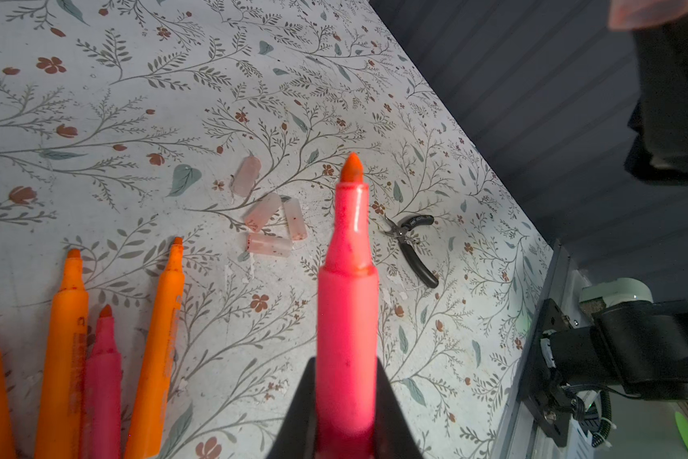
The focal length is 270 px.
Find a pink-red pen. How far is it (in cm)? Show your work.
Pixel: (340, 299)
Edges: (318, 305), (378, 307)
Apparent size = √((378 − 318)² + (307 − 305)²) = 60 px
Actual size ≈ 1.3 cm
Distance = focal length × actual size ÷ apparent size = 270 × 1.3 ÷ 60 = 5.8 cm
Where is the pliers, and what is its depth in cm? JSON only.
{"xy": [418, 220], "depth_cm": 34.6}
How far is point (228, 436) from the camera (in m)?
0.166
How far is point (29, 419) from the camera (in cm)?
13.0
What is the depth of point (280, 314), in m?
0.214
